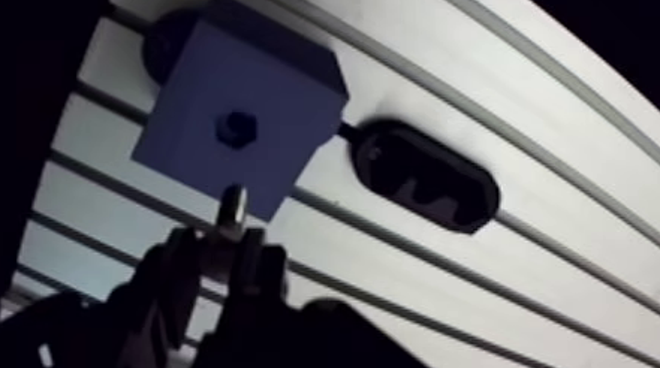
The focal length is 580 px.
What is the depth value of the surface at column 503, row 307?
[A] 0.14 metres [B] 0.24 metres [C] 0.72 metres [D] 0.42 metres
D
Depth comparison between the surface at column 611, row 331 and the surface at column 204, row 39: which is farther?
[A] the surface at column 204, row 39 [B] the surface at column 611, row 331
B
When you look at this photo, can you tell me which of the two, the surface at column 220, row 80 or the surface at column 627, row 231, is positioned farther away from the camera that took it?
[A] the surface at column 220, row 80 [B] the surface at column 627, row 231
B
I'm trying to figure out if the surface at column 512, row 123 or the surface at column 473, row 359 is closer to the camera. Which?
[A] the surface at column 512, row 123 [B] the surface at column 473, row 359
A
